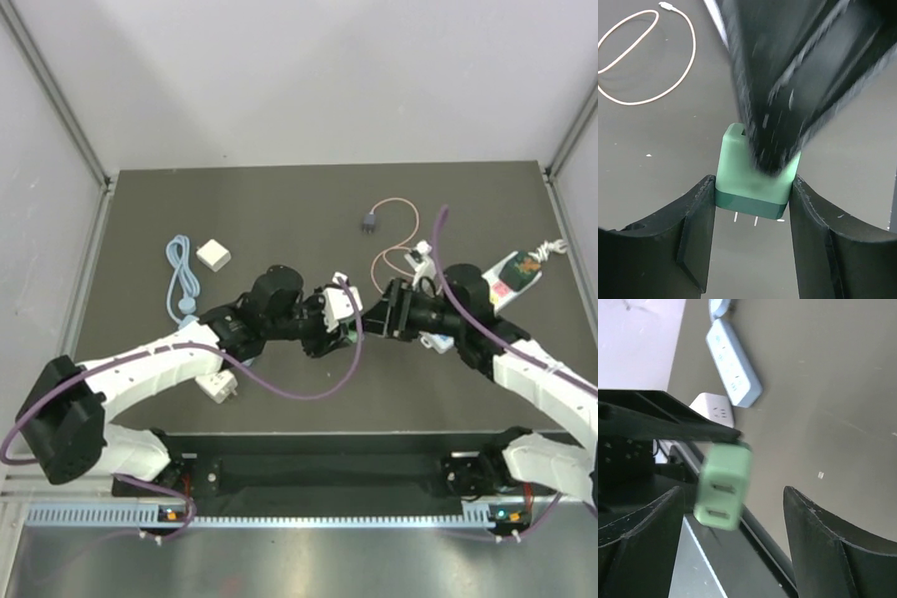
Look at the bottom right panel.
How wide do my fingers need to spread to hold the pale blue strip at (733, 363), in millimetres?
53 millimetres
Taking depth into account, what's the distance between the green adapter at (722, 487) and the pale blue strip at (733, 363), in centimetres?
29.4 centimetres
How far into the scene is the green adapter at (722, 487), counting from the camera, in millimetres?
139 millimetres
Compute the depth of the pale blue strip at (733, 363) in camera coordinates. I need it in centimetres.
38.7 centimetres
